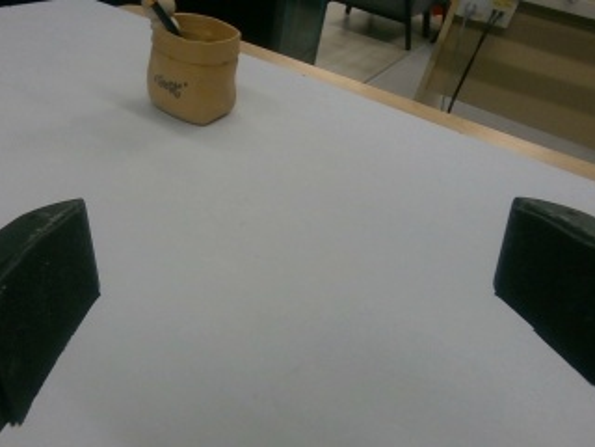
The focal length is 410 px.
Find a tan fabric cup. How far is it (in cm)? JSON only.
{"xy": [192, 66], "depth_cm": 34.2}
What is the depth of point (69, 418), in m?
0.173
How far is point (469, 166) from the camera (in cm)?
38.7
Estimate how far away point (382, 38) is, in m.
3.360
